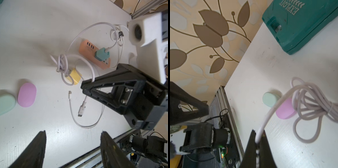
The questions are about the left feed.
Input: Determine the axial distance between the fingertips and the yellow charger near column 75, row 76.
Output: 23.8 cm
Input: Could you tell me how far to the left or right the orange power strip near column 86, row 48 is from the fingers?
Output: Right 5.1 cm
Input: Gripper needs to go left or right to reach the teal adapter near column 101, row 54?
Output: Right
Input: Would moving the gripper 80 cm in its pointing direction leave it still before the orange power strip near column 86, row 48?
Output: No
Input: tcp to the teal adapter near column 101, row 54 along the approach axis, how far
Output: 30.5 cm
